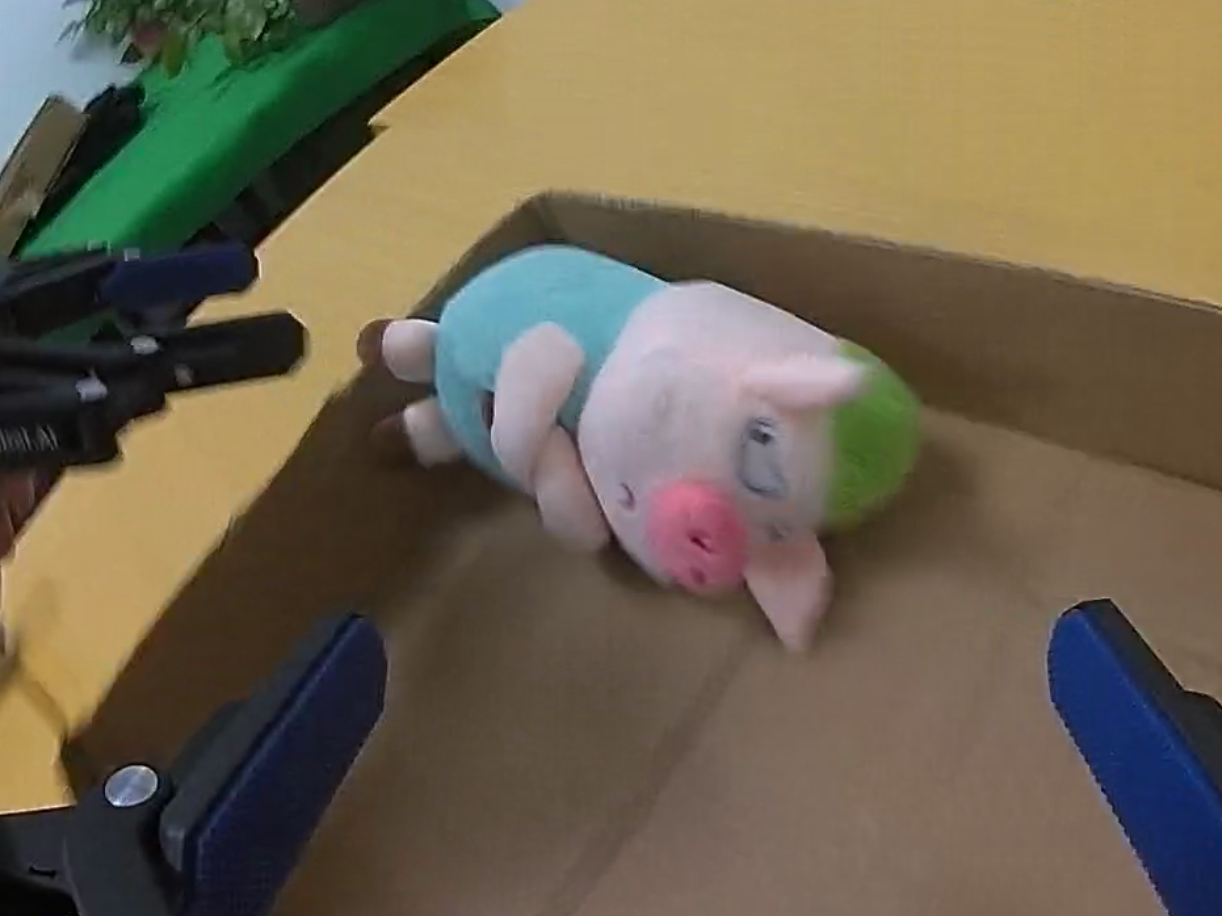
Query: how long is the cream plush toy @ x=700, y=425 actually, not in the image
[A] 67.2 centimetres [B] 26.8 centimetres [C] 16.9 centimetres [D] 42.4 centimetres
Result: [C] 16.9 centimetres
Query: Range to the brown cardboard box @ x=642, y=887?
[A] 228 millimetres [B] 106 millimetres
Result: [A] 228 millimetres
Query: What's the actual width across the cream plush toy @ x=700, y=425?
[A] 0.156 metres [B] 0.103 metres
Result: [B] 0.103 metres
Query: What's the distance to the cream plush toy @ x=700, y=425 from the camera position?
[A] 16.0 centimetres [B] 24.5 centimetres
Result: [B] 24.5 centimetres
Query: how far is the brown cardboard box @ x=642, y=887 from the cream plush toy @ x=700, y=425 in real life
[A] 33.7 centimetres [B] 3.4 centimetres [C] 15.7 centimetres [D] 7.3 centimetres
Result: [C] 15.7 centimetres
